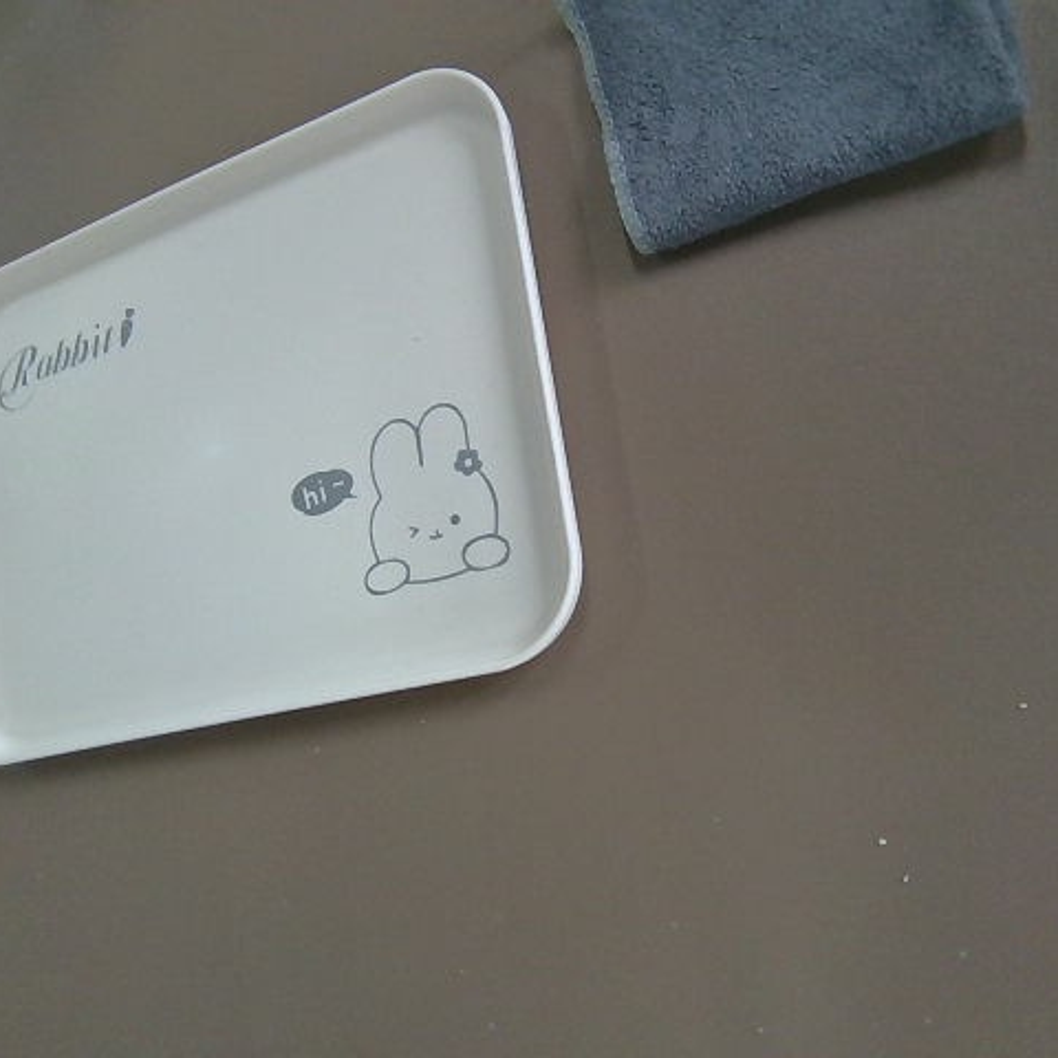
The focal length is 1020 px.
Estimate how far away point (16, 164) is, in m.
0.489
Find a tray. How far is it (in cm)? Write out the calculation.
Location: (250, 457)
Edges: (184, 181), (282, 708)
Apparent size = √((282 - 184)² + (708 - 181)²) = 536 px
Real size ≈ 22.4 cm
Distance from the camera = focal length × real size / apparent size = 1020 × 22.4 / 536 = 42.6 cm
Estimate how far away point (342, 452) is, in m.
0.386
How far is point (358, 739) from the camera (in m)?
0.371
